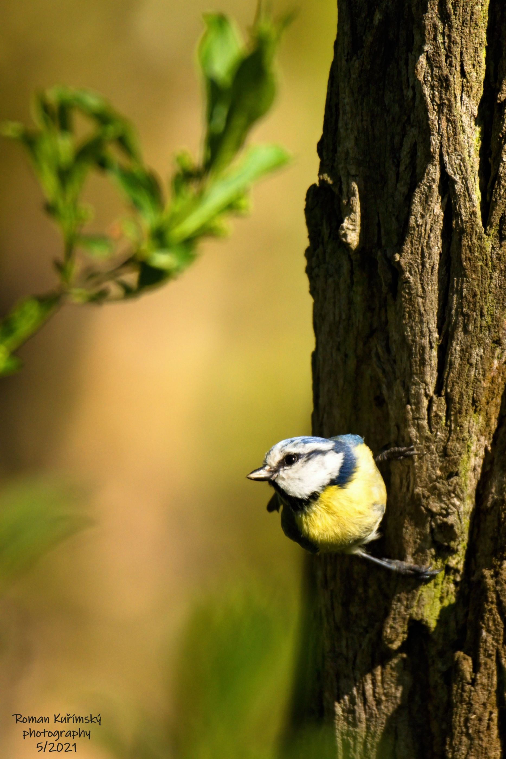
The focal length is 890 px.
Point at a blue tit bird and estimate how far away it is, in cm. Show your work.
Position in the image: (332, 494)
Opposite edges: (273, 445), (432, 576)
Apparent size = √((432 - 273)² + (576 - 445)²) = 206 px
Physical size ≈ 6.8 cm
Distance = focal length × physical size / apparent size = 890 × 6.8 / 206 = 29.4 cm
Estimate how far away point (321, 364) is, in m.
0.296
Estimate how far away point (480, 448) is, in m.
0.268
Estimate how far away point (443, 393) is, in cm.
26.6
